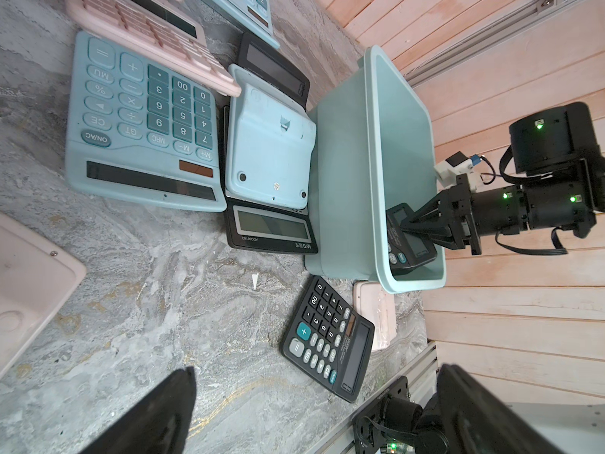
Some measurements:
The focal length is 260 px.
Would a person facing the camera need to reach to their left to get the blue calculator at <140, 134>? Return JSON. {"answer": "no"}
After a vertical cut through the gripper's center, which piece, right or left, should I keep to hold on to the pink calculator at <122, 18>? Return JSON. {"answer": "left"}
